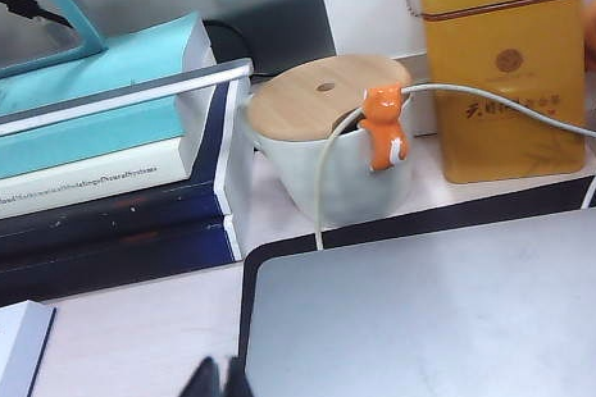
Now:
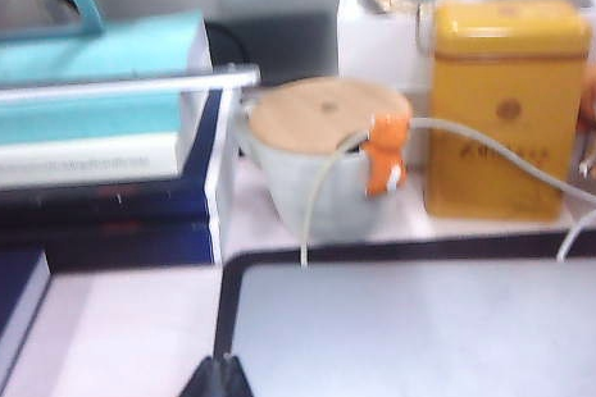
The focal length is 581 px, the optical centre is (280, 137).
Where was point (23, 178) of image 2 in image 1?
[42, 203]
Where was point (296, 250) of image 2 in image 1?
[311, 236]
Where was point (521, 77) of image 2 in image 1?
[515, 25]
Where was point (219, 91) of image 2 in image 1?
[225, 87]
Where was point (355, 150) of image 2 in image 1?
[353, 128]
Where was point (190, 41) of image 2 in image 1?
[186, 43]
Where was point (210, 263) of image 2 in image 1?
[231, 261]
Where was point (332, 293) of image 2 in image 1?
[345, 276]
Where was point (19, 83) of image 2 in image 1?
[25, 113]
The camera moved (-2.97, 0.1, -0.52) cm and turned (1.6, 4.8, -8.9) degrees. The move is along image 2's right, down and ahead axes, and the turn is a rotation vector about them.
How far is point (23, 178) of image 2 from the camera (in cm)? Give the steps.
Match in image 1: (42, 203)
Lens distortion: small
Corrected for the turn = (42, 203) rotated by (-1.6, -4.8, 8.9) degrees = (-27, 179)
Shift in x = -27 - 23 = -50 px
Pixels from centre = -27 - 280 = -307 px
Depth = (focal length * move right - pixels from centre * move ahead) / shift = (581 * (-2.97) - (-307) * (-0.52)) / (-50) = (-1725.57 - 159.64) / (-50) = -1885.21 / (-50) = 37.7 cm
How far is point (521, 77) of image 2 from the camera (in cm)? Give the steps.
Match in image 1: (515, 25)
Lens distortion: small
Corrected for the turn = (515, 25) rotated by (-1.6, -4.8, 8.9) degrees = (472, 77)
Shift in x = 472 - 521 = -49 px
Pixels from centre = 472 - 280 = 192 px
Depth = (focal length * move right - pixels from centre * move ahead) / shift = (581 * (-2.97) - 192 * (-0.52)) / (-49) = (-1725.57 - (-99.84)) / (-49) = -1625.73 / (-49) = 33.2 cm
